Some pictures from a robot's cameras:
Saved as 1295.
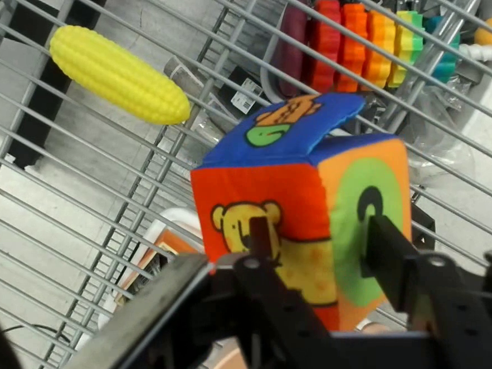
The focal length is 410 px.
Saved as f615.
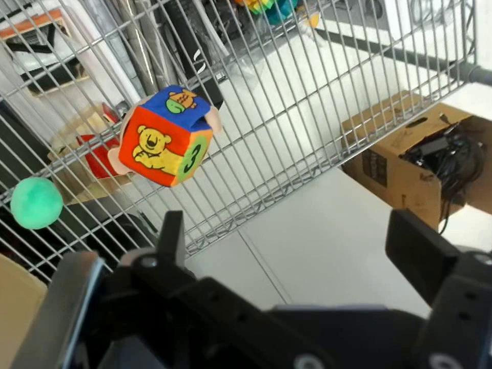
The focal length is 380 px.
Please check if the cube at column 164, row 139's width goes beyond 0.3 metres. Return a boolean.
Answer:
false
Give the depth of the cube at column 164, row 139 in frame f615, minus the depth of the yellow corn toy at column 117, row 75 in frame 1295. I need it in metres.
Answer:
0.204
